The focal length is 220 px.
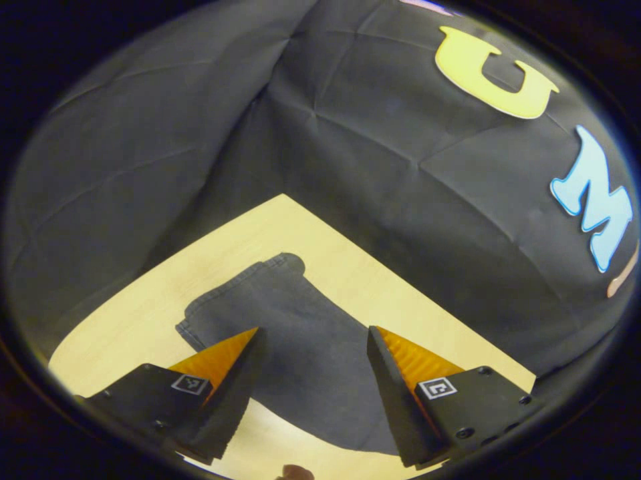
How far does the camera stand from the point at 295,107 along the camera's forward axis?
68.3 cm

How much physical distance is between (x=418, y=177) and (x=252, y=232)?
0.470m

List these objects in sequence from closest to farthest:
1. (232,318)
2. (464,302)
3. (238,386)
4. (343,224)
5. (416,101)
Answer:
(238,386), (232,318), (416,101), (464,302), (343,224)

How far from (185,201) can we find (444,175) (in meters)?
1.105

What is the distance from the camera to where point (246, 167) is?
41.41 inches

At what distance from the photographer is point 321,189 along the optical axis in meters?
0.812

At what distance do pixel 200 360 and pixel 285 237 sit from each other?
0.387 metres

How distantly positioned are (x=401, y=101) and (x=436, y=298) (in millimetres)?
732

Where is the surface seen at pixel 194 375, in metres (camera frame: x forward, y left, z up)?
(0.068, 0.059, -0.072)

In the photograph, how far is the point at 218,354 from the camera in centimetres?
9.5

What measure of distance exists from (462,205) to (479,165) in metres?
0.135

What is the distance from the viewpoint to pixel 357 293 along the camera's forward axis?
416mm

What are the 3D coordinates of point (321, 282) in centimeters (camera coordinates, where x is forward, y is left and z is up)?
(40.8, -0.1, -9.5)

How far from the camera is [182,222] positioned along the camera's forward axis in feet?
3.260

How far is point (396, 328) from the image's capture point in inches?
14.92

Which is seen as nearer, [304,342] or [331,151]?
[304,342]

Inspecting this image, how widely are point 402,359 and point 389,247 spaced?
64.8cm

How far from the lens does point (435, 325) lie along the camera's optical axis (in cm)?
41.0

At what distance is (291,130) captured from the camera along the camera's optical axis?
2.489 ft

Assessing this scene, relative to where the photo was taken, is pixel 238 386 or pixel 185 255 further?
pixel 185 255

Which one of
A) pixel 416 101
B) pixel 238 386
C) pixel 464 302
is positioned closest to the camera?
pixel 238 386

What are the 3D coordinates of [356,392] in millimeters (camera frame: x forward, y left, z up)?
(255, -60, -276)

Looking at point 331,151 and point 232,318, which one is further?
point 331,151
